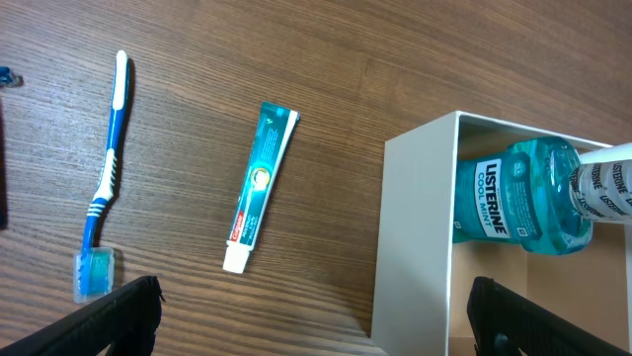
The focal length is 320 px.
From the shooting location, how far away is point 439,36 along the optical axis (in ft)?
1.143

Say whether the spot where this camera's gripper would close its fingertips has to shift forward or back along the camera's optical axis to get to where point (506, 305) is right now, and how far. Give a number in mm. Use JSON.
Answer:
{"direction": "back", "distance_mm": 19}

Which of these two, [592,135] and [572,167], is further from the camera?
[592,135]

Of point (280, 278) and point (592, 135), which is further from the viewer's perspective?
point (592, 135)

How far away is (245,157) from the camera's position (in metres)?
0.273

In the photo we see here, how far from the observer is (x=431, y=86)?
1.106 feet

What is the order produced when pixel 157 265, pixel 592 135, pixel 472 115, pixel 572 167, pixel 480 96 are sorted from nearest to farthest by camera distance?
1. pixel 572 167
2. pixel 472 115
3. pixel 157 265
4. pixel 480 96
5. pixel 592 135

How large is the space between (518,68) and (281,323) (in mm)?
384

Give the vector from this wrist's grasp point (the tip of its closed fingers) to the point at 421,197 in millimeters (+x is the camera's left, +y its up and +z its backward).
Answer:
(-79, 20, -145)

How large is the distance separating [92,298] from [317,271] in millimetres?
171

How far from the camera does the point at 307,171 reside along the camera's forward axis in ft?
0.943

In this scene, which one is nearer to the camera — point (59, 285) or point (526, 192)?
point (526, 192)

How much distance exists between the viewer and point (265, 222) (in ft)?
0.892

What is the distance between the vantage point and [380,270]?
0.942ft

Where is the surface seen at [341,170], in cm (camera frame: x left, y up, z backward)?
(-2.2, 0.8, -29.7)

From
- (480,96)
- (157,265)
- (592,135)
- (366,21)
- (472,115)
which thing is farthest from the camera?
(592,135)

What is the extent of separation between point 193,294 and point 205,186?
0.085 metres

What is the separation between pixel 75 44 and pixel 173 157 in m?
0.113

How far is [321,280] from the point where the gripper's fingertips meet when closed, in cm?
19.3

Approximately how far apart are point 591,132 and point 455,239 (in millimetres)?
272

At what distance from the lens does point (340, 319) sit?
0.281 metres

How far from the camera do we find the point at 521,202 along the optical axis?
0.674ft

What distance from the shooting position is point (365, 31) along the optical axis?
32.2cm

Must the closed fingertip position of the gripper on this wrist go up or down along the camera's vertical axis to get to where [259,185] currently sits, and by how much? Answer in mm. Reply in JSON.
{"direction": "up", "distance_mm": 29}

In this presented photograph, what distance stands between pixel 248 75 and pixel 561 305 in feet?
1.198

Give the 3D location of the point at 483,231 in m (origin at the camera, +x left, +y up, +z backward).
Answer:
(-0.129, -0.041, -0.247)

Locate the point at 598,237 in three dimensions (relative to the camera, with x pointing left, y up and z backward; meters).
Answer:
(-0.251, -0.052, -0.282)
